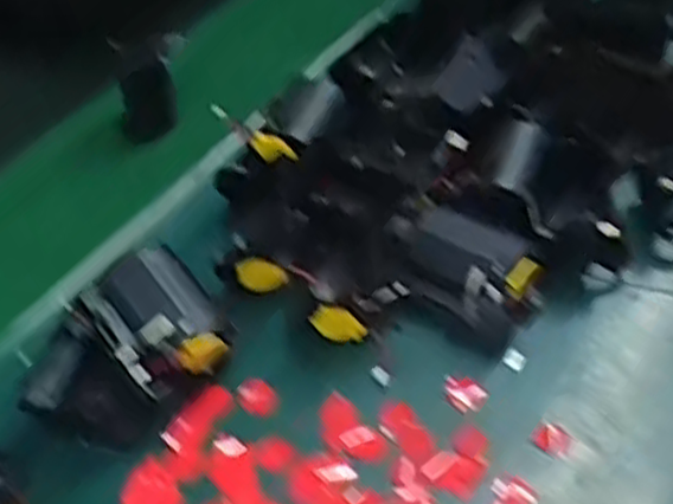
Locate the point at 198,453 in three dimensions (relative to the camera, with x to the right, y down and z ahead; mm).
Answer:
(-64, 94, 416)

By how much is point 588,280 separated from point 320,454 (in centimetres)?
17.8

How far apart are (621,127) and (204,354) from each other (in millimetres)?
284

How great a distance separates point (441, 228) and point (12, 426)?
22.9cm

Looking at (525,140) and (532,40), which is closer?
(525,140)

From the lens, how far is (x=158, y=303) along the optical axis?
42.4 centimetres

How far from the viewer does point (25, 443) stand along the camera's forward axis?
0.407 m

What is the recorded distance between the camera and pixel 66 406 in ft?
1.372

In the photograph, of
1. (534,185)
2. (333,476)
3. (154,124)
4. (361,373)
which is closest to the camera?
(333,476)

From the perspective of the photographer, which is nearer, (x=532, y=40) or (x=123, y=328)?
(x=123, y=328)

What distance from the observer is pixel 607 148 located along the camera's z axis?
20.62 inches

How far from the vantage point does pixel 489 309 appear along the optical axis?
440 mm

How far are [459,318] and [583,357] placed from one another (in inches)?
2.51

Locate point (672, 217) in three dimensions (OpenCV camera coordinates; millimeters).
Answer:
(187, -20, 497)

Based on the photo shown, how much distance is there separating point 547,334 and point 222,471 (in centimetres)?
17.4

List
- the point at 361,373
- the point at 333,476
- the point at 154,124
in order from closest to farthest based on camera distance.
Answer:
the point at 333,476 → the point at 361,373 → the point at 154,124

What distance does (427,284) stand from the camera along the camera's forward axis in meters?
0.464

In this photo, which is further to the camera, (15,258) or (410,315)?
(15,258)

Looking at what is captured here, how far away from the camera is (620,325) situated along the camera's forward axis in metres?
0.460

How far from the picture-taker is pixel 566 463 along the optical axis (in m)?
0.405

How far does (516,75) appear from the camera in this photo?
1.796ft

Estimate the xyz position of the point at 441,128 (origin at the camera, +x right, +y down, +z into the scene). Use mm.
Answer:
(61, -73, 522)

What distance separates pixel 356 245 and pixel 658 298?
0.534 ft
